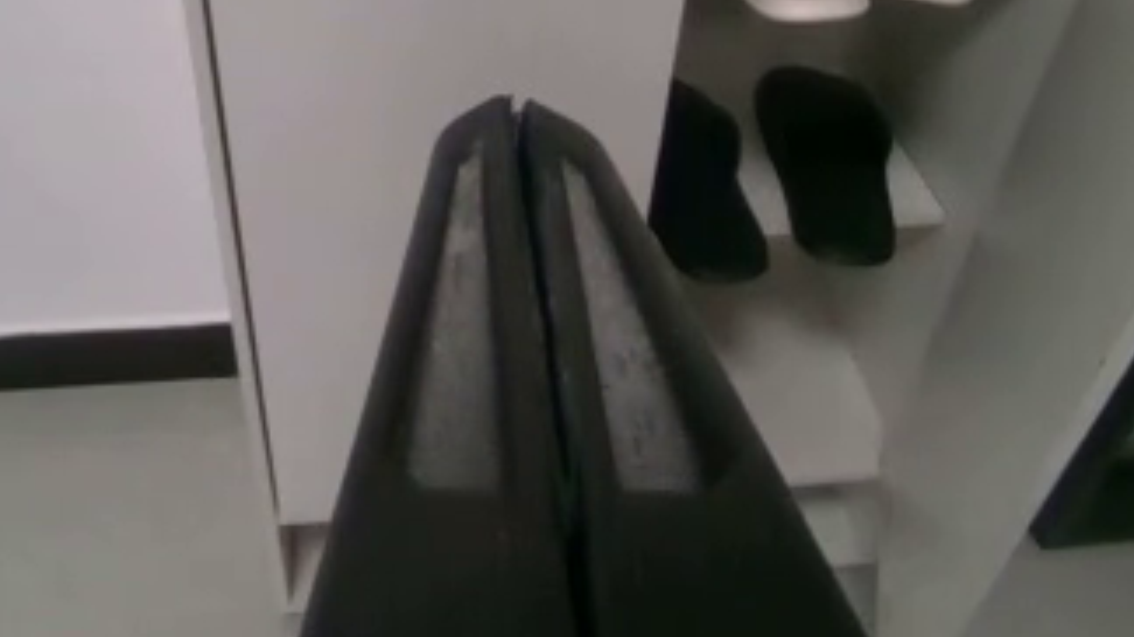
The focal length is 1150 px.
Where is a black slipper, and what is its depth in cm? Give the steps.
Position in the image: (827, 134)
Opposite edges: (773, 168), (882, 164)
Size in pixels = sqrt((882 - 773)**2 + (168 - 164)**2) = 109 px
True size ~ 7.4 cm
Distance = focal length * true size / size in pixels = 1150 * 7.4 / 109 = 78.1 cm
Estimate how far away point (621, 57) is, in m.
0.58
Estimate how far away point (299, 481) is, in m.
0.78
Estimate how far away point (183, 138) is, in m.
0.91
